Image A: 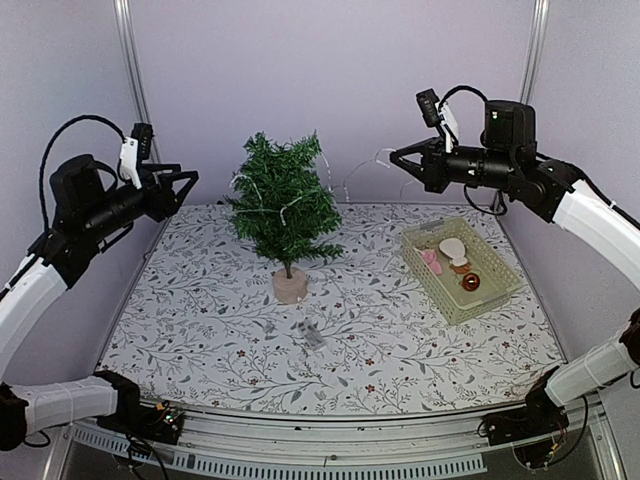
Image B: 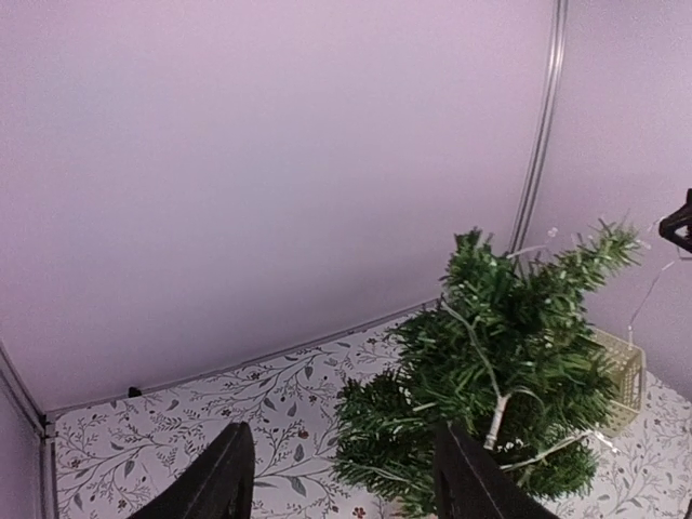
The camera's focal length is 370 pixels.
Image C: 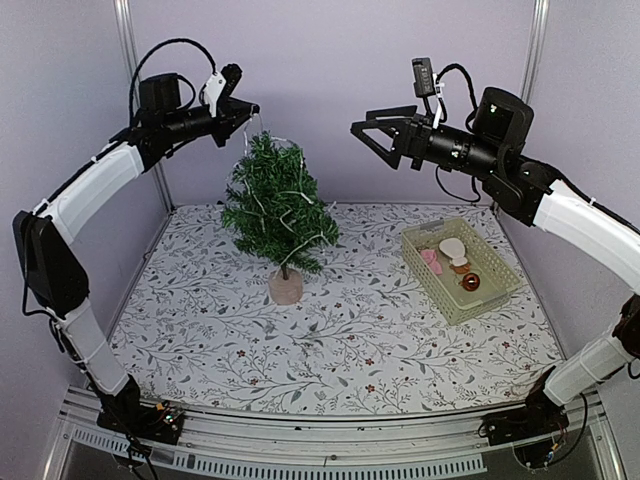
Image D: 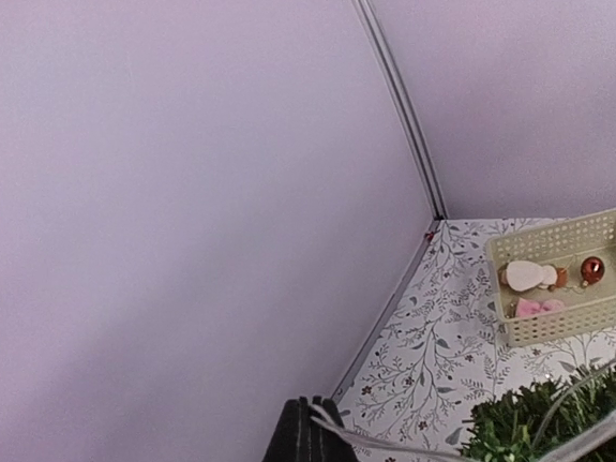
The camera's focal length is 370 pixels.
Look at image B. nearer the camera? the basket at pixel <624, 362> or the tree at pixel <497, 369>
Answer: The tree.
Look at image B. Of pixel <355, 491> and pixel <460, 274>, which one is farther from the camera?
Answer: Pixel <355, 491>.
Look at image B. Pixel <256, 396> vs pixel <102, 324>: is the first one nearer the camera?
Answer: Nope.
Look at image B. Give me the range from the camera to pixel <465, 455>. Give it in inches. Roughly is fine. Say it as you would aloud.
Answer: Three inches.
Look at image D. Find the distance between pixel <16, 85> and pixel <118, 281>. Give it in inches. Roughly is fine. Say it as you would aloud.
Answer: Nine inches.
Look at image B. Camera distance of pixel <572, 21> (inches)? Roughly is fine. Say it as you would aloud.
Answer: Twenty-six inches.
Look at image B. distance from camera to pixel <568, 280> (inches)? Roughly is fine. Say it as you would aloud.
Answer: Eight inches.
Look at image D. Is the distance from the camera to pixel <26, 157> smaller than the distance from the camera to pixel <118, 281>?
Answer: Yep.
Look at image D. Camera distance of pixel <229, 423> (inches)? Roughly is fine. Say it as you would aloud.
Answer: Eighteen inches.
